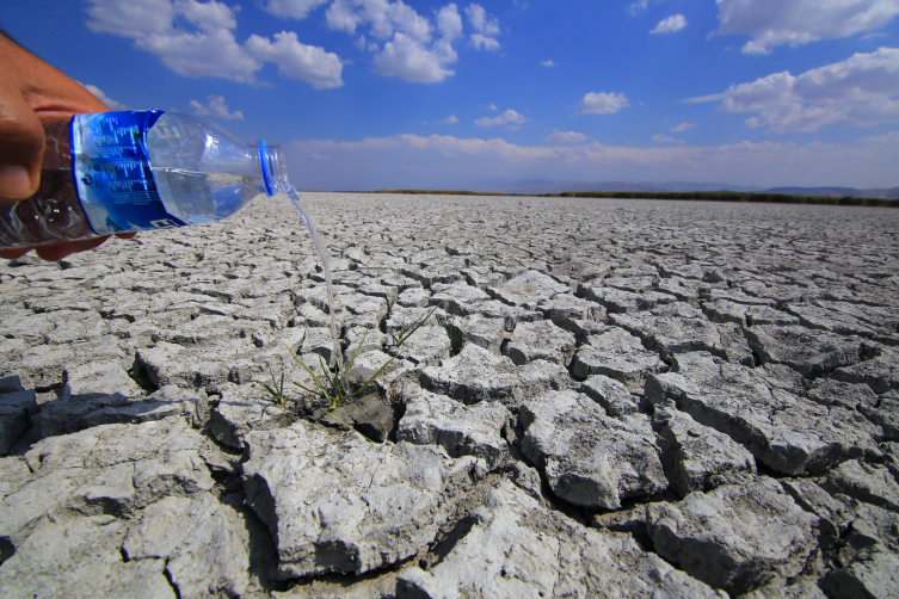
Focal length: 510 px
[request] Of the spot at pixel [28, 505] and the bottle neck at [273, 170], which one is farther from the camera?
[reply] The bottle neck at [273, 170]
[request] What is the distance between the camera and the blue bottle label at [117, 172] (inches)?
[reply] 10.7 inches
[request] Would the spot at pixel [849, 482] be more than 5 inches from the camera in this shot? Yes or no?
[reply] Yes
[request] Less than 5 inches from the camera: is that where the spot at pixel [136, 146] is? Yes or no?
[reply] No
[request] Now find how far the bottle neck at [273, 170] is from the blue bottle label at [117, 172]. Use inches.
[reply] 3.4 inches
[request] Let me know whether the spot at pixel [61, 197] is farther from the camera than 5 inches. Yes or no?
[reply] Yes
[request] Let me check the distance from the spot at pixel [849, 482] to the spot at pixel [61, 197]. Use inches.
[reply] 18.5 inches
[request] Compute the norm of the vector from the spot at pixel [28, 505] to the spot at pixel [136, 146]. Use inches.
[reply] 7.4 inches
